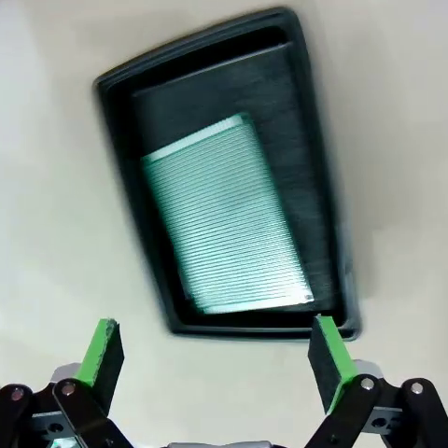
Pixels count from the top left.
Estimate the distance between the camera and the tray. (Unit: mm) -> 219mm, roughly.
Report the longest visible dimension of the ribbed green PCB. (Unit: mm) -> About 121mm.
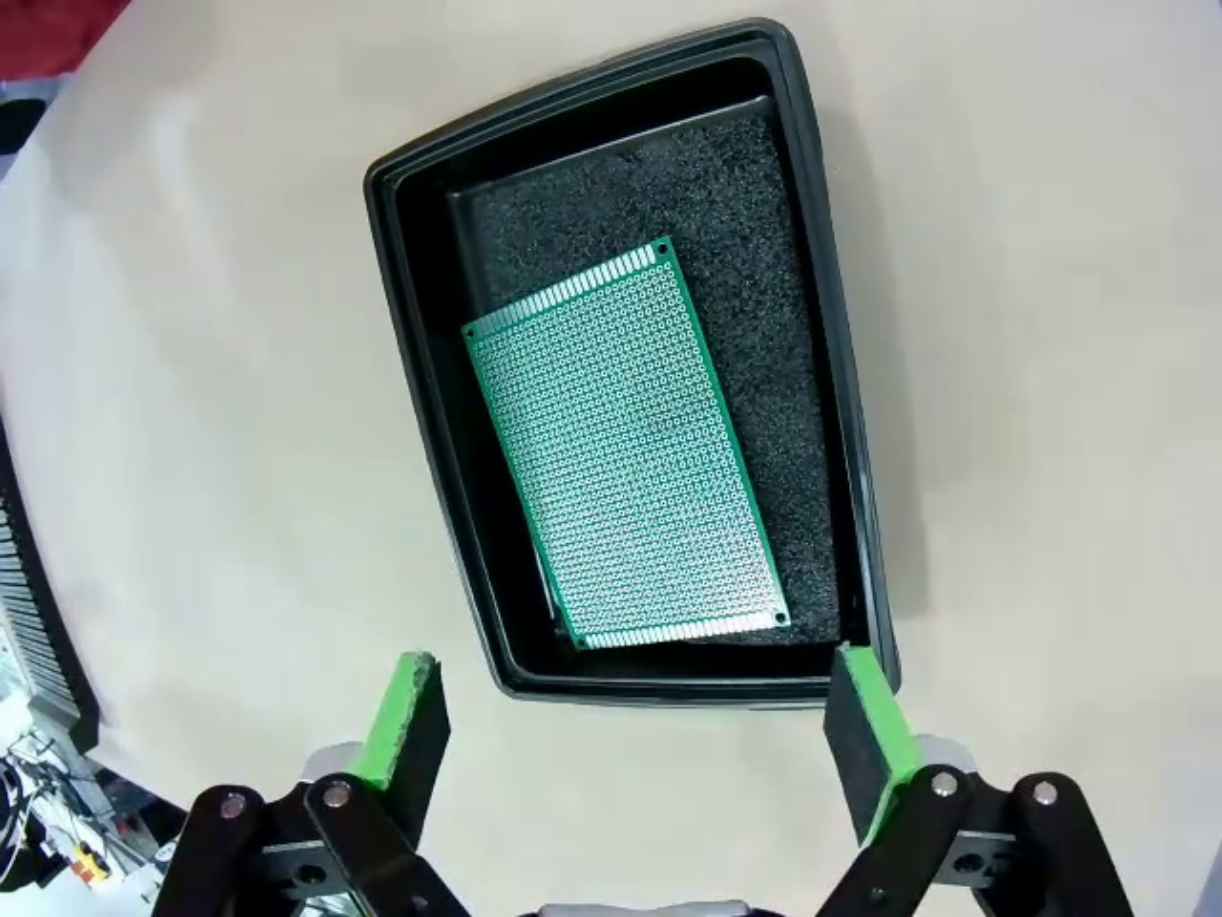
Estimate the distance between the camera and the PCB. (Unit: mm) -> 212mm, roughly.
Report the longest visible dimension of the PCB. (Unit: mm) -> About 122mm.
